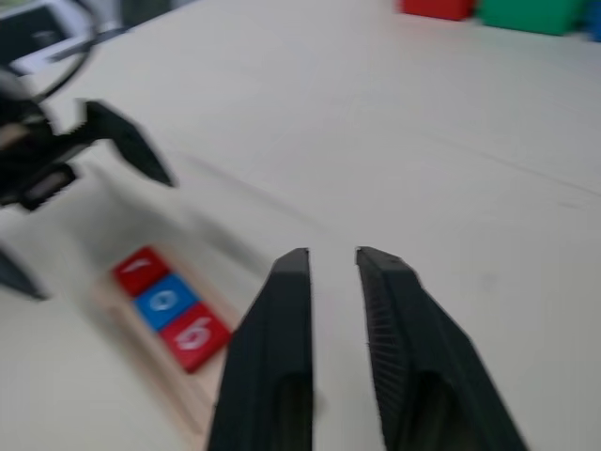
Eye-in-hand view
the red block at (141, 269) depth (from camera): 24.7 centimeters
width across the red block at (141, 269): 3.0 centimeters
